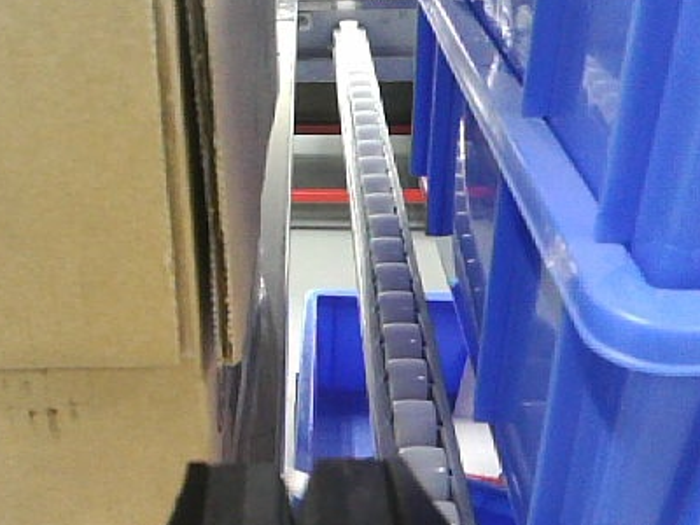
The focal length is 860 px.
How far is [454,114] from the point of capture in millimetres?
581

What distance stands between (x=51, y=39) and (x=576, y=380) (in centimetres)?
19.3

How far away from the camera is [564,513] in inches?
12.24

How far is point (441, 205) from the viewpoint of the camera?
25.34 inches

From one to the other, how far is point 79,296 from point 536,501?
187 millimetres

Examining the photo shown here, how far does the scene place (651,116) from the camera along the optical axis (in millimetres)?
244

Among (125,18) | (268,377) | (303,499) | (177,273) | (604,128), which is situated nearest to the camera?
(303,499)

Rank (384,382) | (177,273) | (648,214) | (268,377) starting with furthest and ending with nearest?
(384,382)
(268,377)
(648,214)
(177,273)

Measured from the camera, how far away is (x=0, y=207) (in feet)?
0.658

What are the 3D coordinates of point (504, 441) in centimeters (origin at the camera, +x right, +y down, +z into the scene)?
(7.3, 8.6, 41.9)

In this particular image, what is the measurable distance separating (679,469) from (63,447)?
18.7 centimetres

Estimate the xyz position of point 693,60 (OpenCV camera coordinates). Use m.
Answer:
(0.084, -0.049, 0.222)

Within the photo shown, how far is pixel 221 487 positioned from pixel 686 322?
0.531 feet

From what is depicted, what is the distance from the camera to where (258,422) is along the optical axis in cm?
38.2

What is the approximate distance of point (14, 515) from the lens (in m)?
0.268

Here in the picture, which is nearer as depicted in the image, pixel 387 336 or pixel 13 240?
pixel 13 240

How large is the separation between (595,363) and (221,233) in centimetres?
12.5

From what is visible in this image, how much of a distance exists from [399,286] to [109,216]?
0.373 m

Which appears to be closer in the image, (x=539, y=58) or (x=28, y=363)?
(x=28, y=363)

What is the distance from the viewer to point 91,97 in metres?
0.190

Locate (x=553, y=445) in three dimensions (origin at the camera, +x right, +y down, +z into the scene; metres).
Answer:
(0.070, 0.063, 0.304)

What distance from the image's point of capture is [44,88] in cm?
18.8
